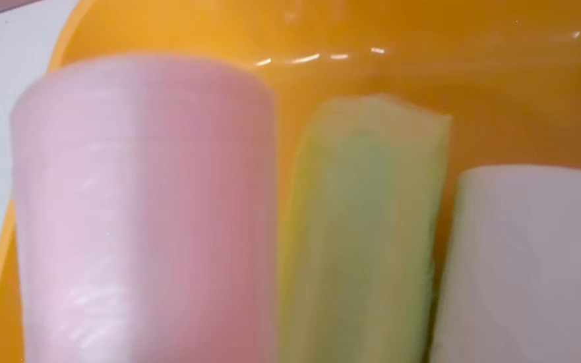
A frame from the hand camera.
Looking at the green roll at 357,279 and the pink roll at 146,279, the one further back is the green roll.
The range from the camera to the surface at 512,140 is 0.19 m.
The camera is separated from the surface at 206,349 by 0.07 m.
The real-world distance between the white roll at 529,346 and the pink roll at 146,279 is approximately 0.11 m.
